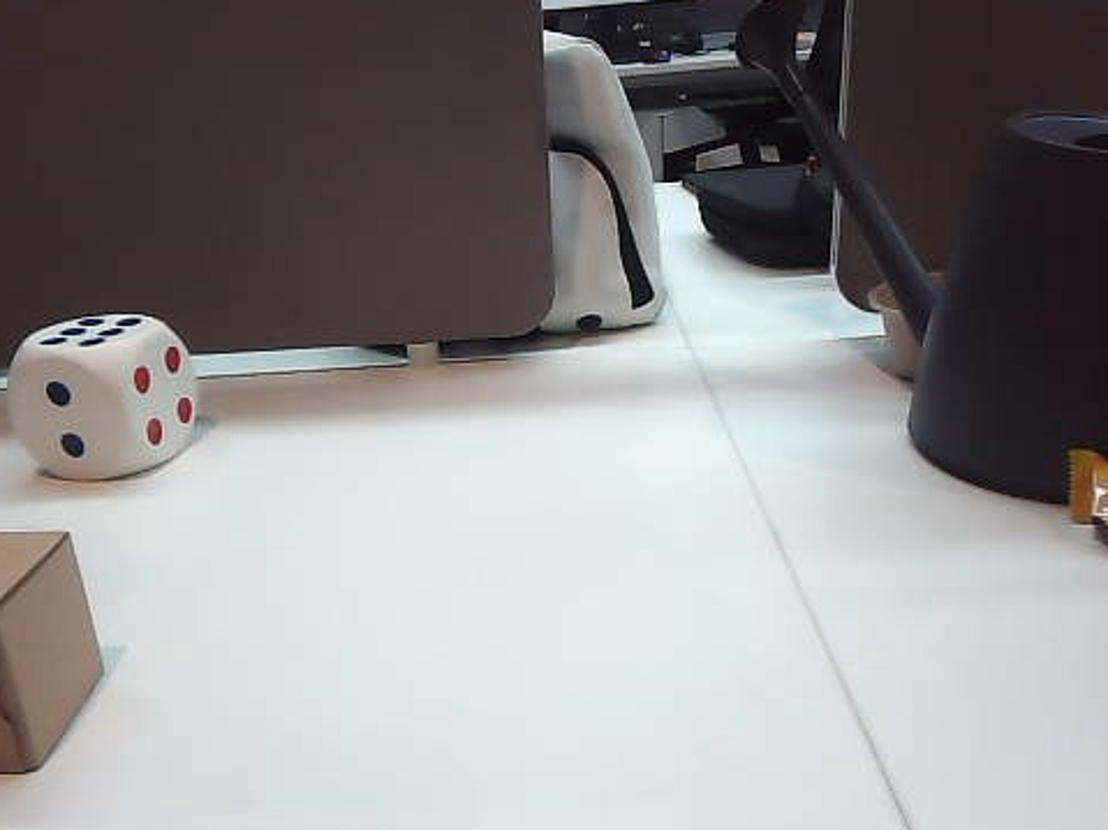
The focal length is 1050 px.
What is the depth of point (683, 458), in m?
0.60
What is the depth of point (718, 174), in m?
1.10
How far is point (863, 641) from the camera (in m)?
0.43
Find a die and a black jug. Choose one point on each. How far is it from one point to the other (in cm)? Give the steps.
Die: pixel (100, 394), depth ≈ 60.6 cm
Black jug: pixel (1067, 331), depth ≈ 49.9 cm
Gap across the image ≈ 49.8 cm
Depth gap = 60.6 - 49.9 = 10.7 cm
Total distance = sqrt(gap across the image^2 + depth gap^2) = sqrt(49.8^2 + 10.7^2) = 50.9 cm
